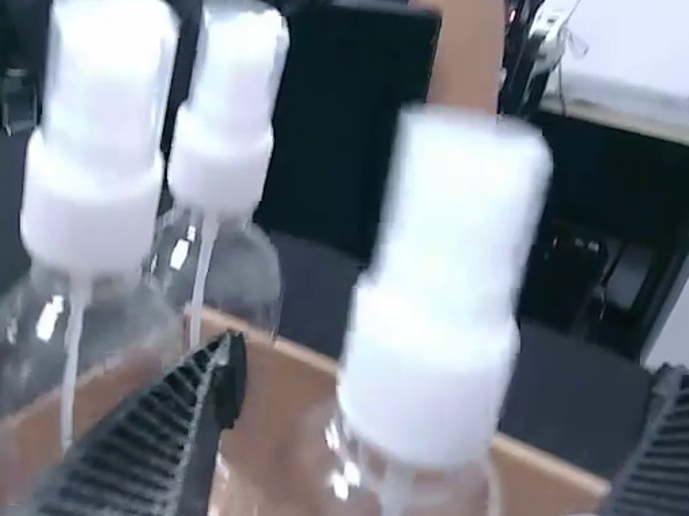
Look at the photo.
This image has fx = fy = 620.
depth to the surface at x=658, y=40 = 1.510 metres
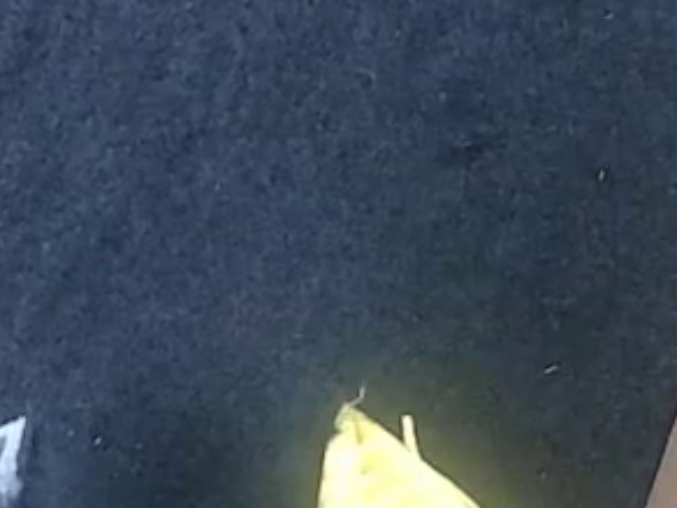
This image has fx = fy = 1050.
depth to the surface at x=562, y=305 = 0.188 metres
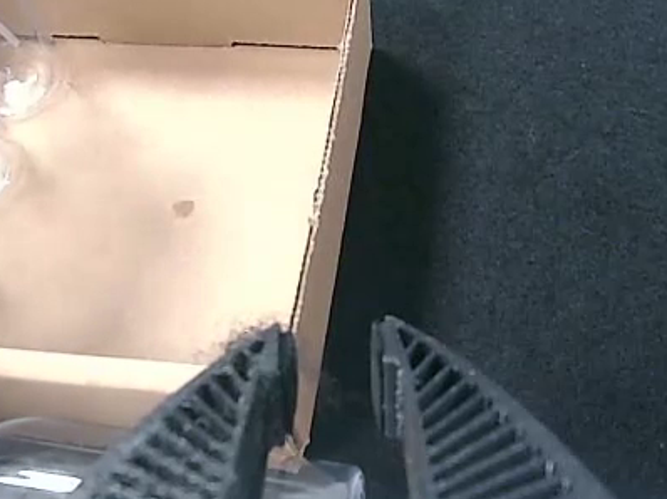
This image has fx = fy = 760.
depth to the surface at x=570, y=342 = 0.207 metres
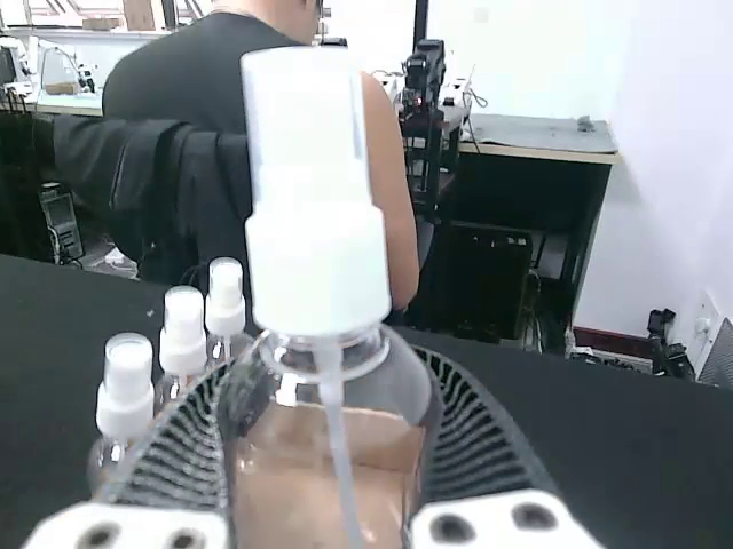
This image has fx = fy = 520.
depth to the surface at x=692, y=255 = 1.426 metres
